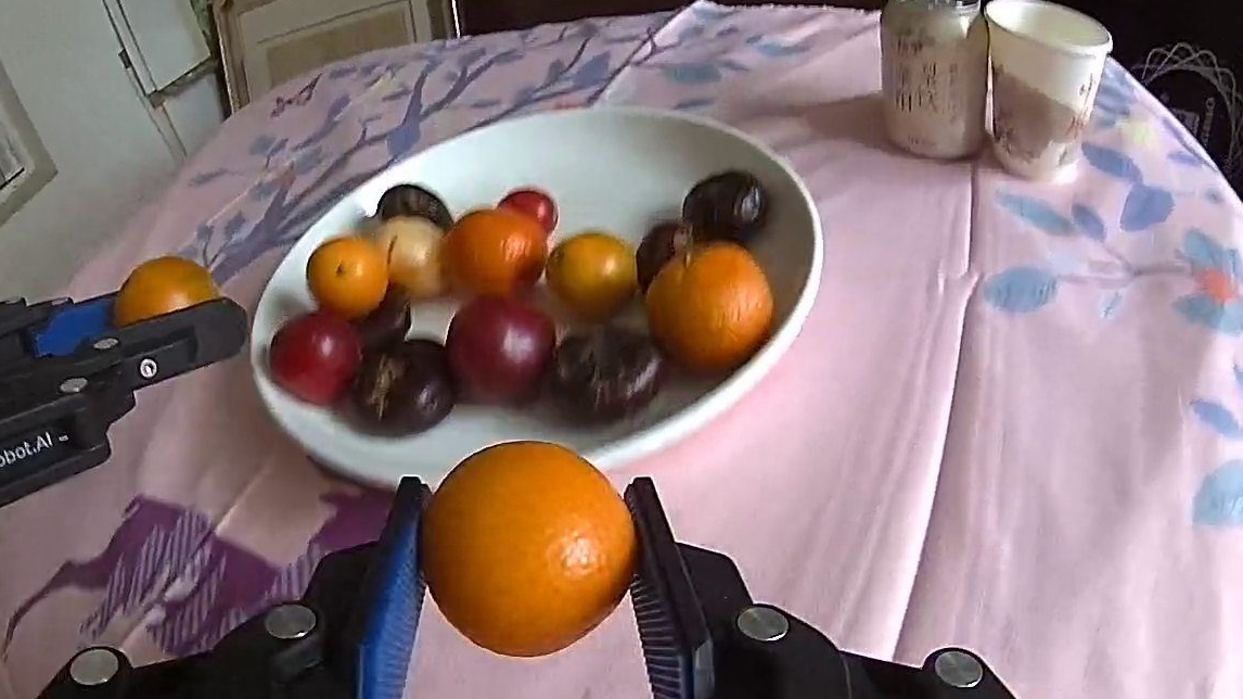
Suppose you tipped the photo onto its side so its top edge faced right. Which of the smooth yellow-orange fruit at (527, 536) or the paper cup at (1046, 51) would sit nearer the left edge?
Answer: The smooth yellow-orange fruit
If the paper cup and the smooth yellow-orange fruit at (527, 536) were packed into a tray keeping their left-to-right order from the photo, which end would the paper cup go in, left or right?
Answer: Right
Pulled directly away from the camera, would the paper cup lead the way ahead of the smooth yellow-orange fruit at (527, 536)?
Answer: Yes
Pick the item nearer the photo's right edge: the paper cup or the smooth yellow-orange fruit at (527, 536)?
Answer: The paper cup
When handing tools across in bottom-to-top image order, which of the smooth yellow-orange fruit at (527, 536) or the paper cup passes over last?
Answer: The paper cup
